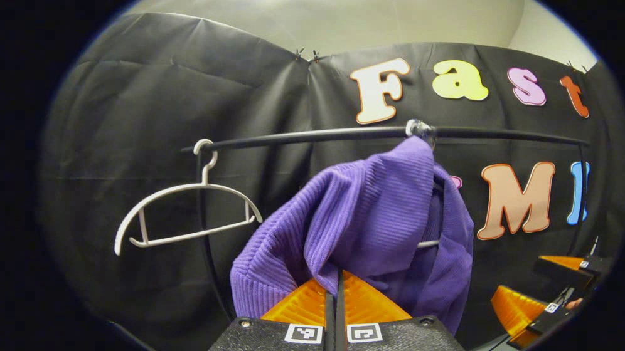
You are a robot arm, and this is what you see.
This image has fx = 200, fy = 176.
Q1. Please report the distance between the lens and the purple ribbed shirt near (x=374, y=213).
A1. That's 14.2 cm.

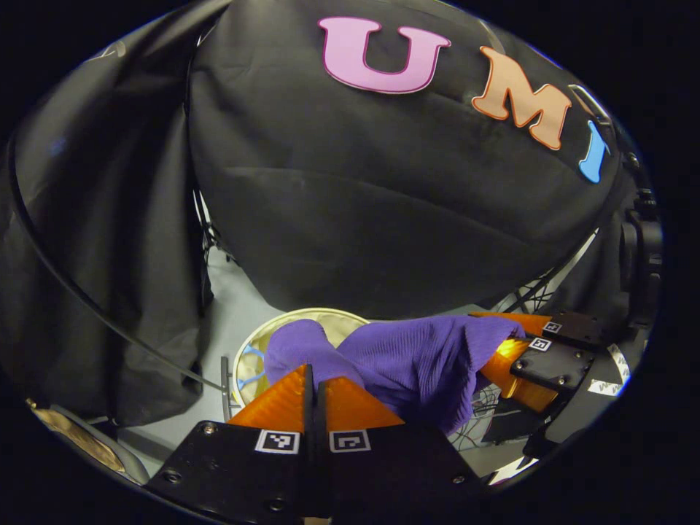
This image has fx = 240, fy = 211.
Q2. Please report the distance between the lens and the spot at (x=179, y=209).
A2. That's 50.4 cm.

